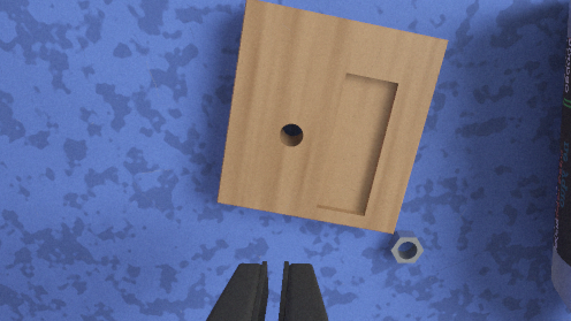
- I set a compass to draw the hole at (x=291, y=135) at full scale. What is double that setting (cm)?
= 0.9
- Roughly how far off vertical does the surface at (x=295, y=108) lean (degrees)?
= 90
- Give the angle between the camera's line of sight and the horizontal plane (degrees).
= 73
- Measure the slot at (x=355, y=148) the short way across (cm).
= 2.0
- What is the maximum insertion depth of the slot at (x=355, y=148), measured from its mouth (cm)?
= 0.3
